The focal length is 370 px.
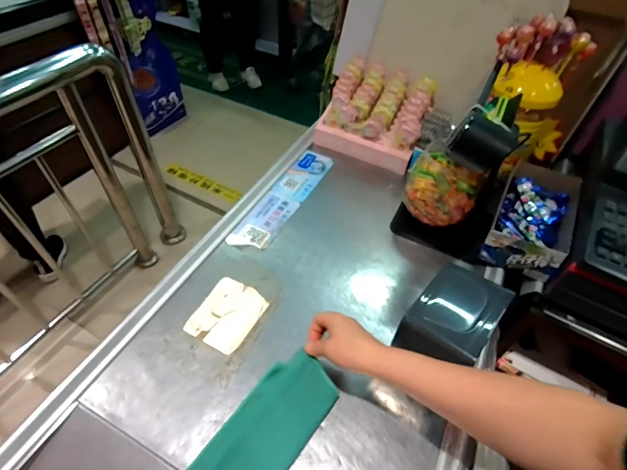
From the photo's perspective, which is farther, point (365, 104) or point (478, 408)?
point (365, 104)

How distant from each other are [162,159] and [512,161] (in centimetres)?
185.9

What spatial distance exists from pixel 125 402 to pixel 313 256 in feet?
1.234

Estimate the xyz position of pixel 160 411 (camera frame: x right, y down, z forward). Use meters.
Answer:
(-0.212, 0.244, 0.512)

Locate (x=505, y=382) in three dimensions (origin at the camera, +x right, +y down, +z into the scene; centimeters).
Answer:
(19.0, 14.6, 36.6)

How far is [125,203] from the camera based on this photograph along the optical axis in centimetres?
137.7

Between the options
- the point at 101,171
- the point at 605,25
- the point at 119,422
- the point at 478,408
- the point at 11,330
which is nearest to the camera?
the point at 478,408

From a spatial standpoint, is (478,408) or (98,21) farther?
(98,21)

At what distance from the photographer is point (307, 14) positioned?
7.743ft

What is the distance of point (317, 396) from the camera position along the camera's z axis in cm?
49.8

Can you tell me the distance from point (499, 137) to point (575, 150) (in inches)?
20.34

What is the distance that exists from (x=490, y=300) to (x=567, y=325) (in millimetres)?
250

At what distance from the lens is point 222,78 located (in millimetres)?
2585

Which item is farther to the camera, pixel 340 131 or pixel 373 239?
pixel 340 131

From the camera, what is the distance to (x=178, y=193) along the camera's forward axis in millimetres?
1909

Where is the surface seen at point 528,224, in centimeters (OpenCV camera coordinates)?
(41.1, -1.9, 70.9)

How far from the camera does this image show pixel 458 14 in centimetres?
79.8

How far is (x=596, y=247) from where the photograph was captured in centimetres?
56.2

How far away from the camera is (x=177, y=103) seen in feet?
7.476

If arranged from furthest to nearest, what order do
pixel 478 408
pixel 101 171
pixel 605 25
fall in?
pixel 101 171 > pixel 605 25 > pixel 478 408

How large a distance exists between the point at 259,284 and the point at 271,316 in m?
0.067

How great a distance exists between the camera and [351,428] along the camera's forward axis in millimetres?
509

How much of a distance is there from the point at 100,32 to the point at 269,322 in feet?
5.753
